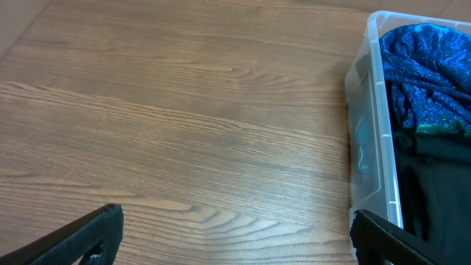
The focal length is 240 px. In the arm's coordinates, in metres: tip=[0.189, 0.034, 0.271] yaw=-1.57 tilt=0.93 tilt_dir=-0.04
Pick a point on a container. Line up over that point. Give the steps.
Container: pixel (375, 188)
Where the gripper would land: (225, 244)
Offset right in the picture: about 0.184 m
Offset up in the picture: about 0.060 m
Picture right, in the arm's axes = (cos(yaw), sin(yaw)) = (cos(-1.57), sin(-1.57)) = (0.001, -1.000)
Picture up, in the arm's axes = (-sin(yaw), cos(yaw)) = (1.000, 0.001)
Move = offset right * picture right + offset up * picture up = 0.184 * (0.001, -1.000) + 0.060 * (1.000, 0.001) = (0.060, -0.184) m
Goal = tip + move = (0.189, 0.034) + (0.060, -0.184) = (0.249, -0.150) m
Length of the move = sqrt(0.060^2 + (-0.184)^2) = 0.194 m
Lined up before the move (within 0.02 m)? 0.194 >= 0.02, so no
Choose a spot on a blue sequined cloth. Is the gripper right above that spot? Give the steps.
Blue sequined cloth: pixel (425, 48)
Where the gripper would land: (225, 244)
Offset right in the picture: about 0.265 m
Offset up in the picture: about 0.237 m
Picture right, in the arm's axes = (cos(yaw), sin(yaw)) = (cos(-1.57), sin(-1.57)) = (0.001, -1.000)
Picture up, in the arm's axes = (-sin(yaw), cos(yaw)) = (1.000, 0.001)
Move = offset right * picture right + offset up * picture up = 0.265 * (0.001, -1.000) + 0.237 * (1.000, 0.001) = (0.237, -0.265) m
Goal = tip + move = (0.189, 0.034) + (0.237, -0.265) = (0.426, -0.231) m
Length of the move = sqrt(0.237^2 + (-0.265)^2) = 0.356 m
Lined up (within 0.02 m)? 0.356 >= 0.02, so no
